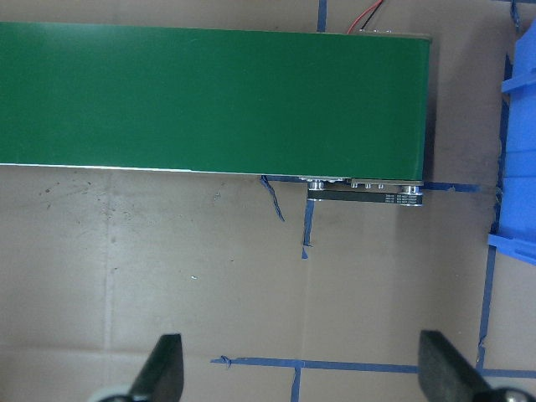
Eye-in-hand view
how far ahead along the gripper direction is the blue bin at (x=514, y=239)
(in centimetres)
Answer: 28.5
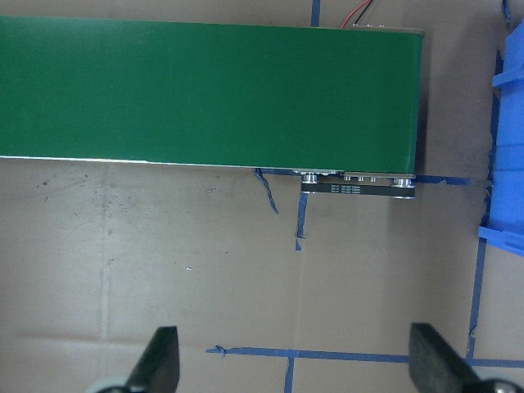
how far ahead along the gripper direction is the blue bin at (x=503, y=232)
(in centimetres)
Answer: 28.2
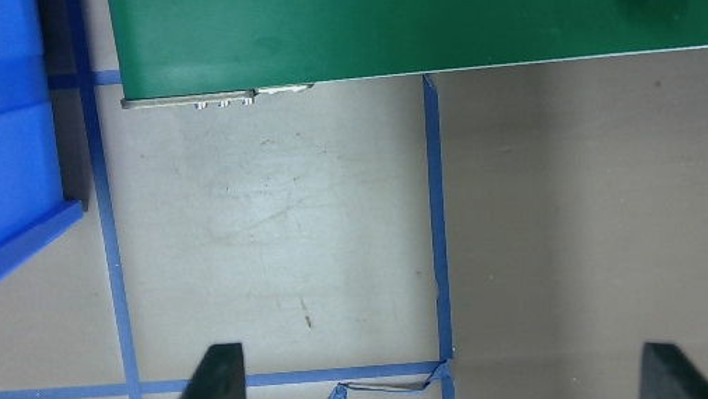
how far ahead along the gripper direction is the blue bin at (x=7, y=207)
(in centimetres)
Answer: 23.0
